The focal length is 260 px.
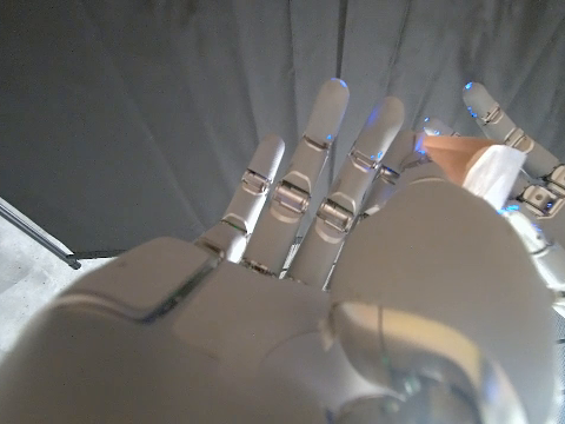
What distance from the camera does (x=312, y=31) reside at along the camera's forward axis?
0.441 metres

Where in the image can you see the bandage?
[451,153]

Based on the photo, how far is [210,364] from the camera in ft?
0.167

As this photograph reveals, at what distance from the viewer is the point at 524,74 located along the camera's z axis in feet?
1.558

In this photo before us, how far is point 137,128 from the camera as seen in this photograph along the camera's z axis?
0.559 m

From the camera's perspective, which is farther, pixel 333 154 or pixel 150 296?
pixel 333 154

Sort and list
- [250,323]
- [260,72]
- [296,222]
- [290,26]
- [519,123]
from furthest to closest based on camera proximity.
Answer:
[519,123] > [260,72] > [290,26] > [296,222] > [250,323]

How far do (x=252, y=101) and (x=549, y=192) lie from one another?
46.8cm

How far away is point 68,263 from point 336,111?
3.340 feet

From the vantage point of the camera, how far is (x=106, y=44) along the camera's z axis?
1.498 ft

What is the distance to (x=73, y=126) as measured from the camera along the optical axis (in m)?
0.554

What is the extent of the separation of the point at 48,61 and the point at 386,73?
562mm

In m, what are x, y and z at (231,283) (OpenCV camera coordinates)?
(-0.012, 0.017, 0.067)

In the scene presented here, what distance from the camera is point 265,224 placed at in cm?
11.7

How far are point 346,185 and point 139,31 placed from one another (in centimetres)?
47.5

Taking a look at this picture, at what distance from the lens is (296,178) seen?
11.9 centimetres

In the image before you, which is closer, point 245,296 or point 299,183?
point 245,296

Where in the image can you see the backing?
(496, 177)

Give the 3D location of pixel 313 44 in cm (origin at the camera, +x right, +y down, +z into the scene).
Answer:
(5.6, -26.5, 45.4)
